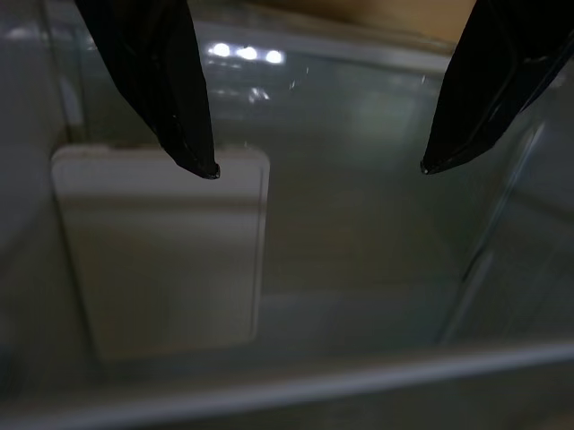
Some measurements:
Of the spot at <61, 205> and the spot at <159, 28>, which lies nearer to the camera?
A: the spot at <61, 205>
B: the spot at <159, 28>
B
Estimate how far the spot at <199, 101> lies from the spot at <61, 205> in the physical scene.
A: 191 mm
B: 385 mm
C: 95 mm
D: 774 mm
A
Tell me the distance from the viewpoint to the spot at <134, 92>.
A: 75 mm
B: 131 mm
A
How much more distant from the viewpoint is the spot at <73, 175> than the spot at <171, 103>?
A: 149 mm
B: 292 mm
A
